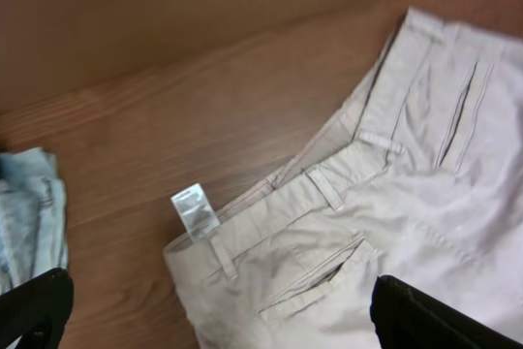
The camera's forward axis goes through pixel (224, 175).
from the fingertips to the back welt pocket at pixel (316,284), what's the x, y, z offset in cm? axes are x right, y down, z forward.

(10.1, 8.5, 24.6)

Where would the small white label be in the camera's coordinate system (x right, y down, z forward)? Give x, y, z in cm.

(-3.9, 3.4, 36.8)

